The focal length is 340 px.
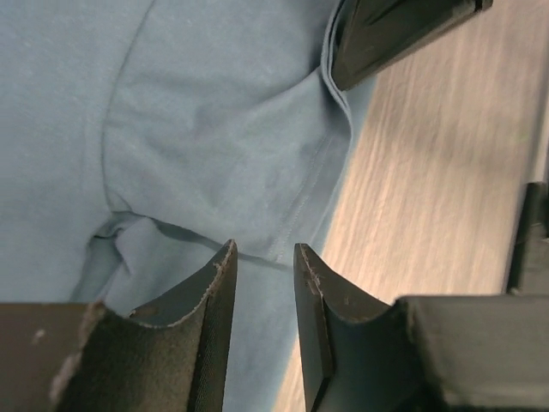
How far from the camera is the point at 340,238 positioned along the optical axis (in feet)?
0.713

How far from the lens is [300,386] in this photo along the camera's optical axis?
198mm

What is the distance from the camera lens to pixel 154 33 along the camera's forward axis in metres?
0.184

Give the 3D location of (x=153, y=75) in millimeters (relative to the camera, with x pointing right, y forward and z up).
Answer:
(-65, 179, 71)

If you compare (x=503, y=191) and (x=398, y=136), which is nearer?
(x=398, y=136)

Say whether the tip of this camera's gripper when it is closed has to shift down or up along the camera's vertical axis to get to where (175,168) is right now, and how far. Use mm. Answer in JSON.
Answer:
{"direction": "up", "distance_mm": 39}

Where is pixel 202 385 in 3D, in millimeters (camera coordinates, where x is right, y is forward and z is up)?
(-15, 68, -36)

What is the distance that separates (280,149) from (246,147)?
22 millimetres

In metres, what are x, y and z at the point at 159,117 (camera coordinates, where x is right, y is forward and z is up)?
(-0.061, 0.179, 0.048)

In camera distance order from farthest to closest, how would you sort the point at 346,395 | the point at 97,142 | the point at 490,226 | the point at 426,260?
the point at 490,226 > the point at 426,260 > the point at 97,142 > the point at 346,395

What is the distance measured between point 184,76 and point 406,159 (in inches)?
6.22

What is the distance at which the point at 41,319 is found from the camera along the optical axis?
0.032 meters

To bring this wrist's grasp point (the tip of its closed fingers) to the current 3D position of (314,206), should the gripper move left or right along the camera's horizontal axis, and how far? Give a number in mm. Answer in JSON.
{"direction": "right", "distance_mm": 26}

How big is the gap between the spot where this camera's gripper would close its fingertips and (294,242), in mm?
47

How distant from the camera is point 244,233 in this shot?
0.188 meters

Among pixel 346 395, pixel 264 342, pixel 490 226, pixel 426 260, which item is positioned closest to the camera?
pixel 346 395

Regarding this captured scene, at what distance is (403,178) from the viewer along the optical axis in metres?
0.237

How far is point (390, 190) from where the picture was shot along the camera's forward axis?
23.2cm

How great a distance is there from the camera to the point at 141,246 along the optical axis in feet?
0.551

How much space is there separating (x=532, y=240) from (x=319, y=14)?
236 mm

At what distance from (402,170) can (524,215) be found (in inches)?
4.69

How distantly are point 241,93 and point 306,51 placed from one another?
5.4 cm

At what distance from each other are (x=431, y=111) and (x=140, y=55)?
203mm

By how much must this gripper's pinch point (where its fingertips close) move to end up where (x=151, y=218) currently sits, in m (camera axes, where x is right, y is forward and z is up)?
(-0.060, 0.022, 0.013)

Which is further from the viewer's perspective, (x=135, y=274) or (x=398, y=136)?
(x=398, y=136)

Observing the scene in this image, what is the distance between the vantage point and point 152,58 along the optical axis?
7.11 inches

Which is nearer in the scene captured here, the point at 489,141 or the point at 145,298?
the point at 145,298
